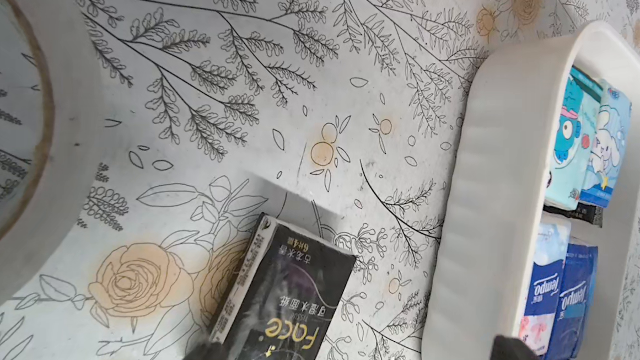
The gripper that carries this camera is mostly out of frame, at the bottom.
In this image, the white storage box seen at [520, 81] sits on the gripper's right.
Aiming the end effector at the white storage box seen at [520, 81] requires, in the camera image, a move up.
